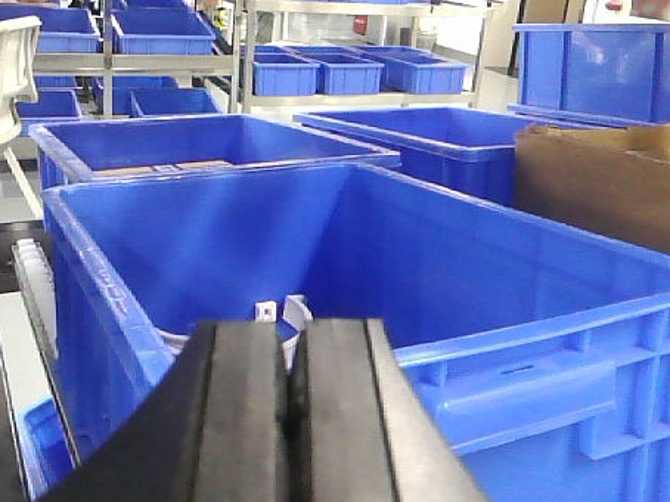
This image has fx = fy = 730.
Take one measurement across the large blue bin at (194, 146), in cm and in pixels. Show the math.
Real size ≈ 36.4 cm
Opposite edges: (40, 156), (342, 137)
Size in pixels = √((342 - 40)² + (156 - 137)²) = 303 px
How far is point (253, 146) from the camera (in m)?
1.068
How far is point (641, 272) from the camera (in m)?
0.458
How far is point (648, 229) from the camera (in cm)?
66.4
